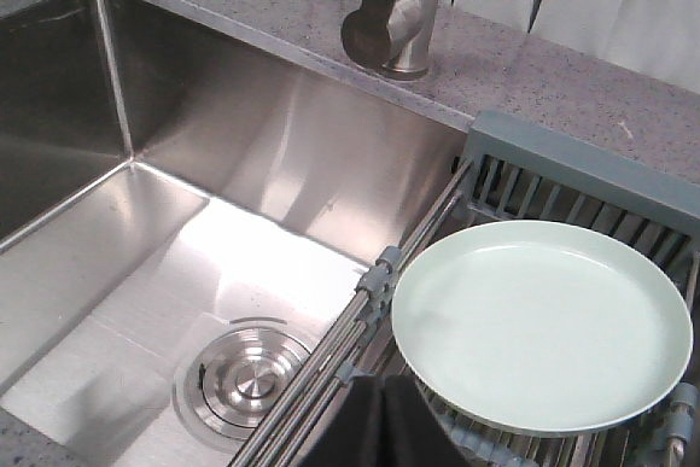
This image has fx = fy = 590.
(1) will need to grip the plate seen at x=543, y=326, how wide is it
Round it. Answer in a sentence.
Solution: The true width of the plate seen at x=543, y=326 is 17 centimetres.
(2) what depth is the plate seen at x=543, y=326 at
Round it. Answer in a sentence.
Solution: The camera sees the plate seen at x=543, y=326 at a depth of 37 centimetres.
